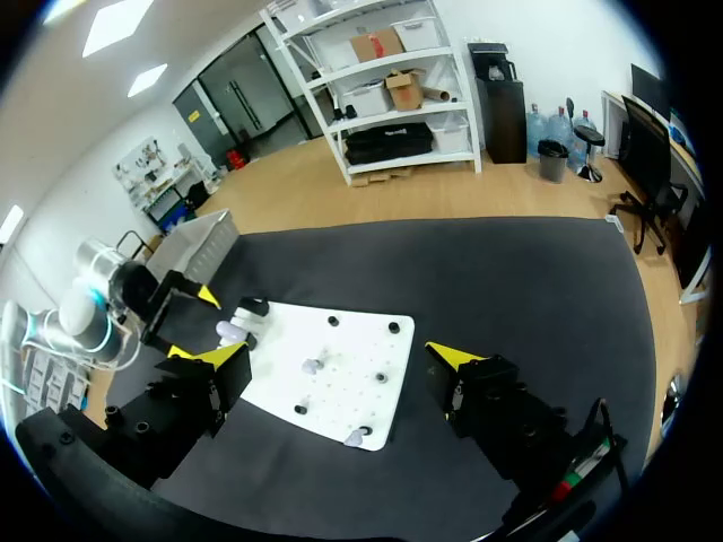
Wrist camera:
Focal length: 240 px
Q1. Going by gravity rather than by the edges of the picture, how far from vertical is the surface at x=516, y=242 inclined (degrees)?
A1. 90 degrees

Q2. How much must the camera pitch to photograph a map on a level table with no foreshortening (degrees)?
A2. 43 degrees

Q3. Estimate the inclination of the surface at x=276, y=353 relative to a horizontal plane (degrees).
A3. 0 degrees

